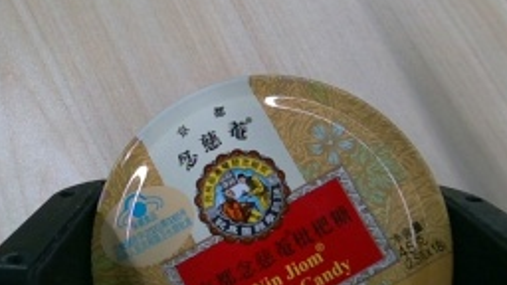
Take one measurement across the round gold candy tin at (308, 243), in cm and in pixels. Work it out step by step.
Actual size ≈ 5.9 cm
Opposite edges: (94, 243), (450, 243)
Apparent size = 450 - 94 = 356 px
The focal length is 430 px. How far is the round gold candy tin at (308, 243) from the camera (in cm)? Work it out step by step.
Distance from the camera = focal length * actual size / apparent size = 430 * 5.9 / 356 = 7.1 cm
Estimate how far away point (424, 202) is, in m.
0.072
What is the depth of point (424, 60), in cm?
13.9
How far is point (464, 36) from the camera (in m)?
0.140
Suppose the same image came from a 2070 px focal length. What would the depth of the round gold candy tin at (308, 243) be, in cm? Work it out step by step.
Distance from the camera = focal length * actual size / apparent size = 2070 * 5.9 / 356 = 34.3 cm
